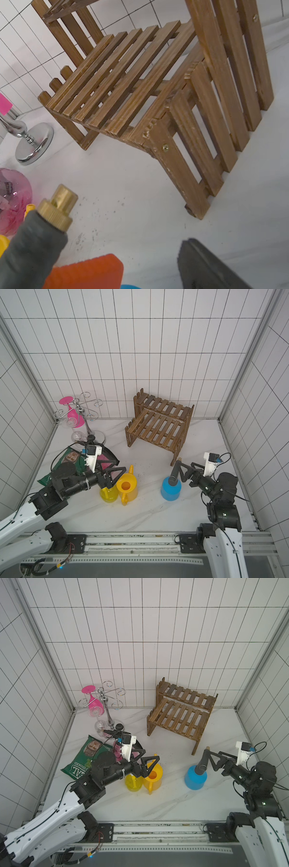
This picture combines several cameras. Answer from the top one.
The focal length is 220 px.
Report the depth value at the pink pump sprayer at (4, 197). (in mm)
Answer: roughly 417 millimeters
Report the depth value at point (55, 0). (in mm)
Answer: roughly 386 millimeters
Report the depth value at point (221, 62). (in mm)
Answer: roughly 273 millimeters
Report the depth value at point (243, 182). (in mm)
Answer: roughly 344 millimeters
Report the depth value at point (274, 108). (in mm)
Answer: roughly 393 millimeters
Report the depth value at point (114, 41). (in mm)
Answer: roughly 435 millimeters
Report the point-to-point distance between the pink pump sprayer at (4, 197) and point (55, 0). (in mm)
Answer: roughly 406 millimeters
